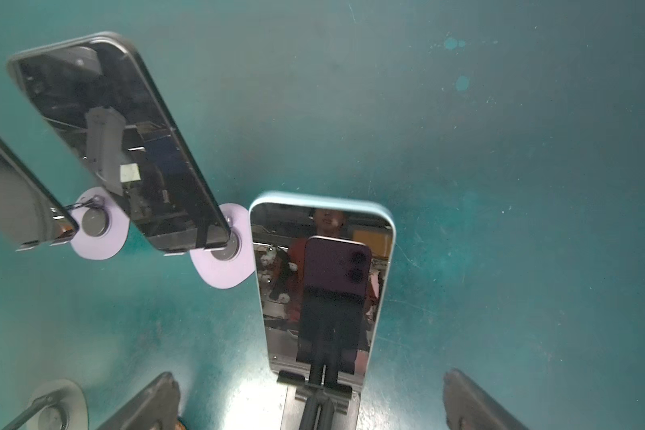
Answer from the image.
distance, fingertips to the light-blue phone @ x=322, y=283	67 mm
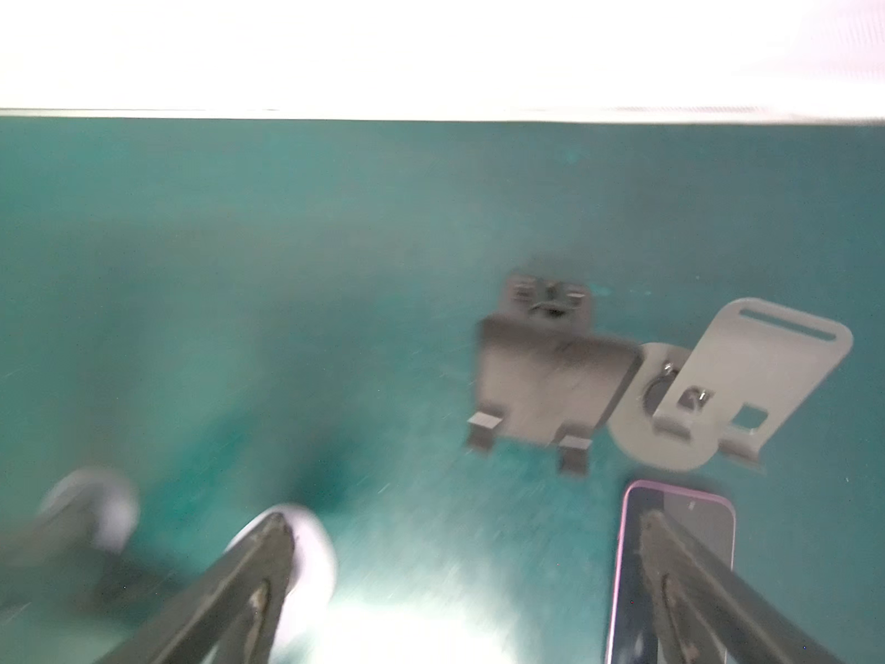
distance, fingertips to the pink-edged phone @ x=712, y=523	255 mm
